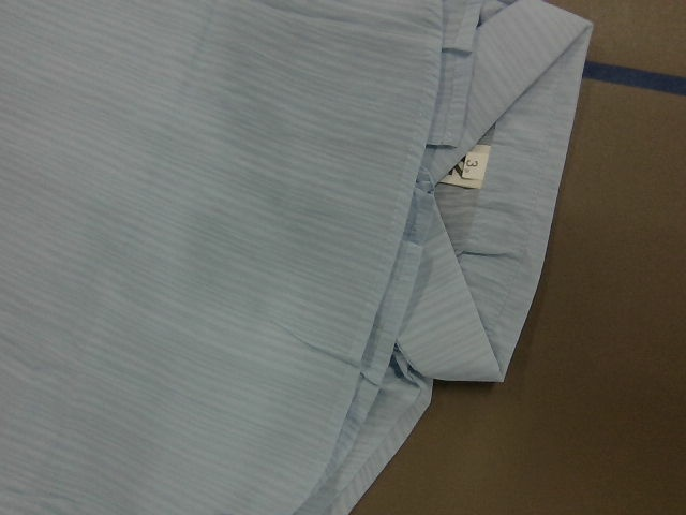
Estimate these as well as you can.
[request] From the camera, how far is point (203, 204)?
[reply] 11.6 in
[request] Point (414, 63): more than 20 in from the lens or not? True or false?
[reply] false
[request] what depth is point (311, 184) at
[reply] 11.3 in
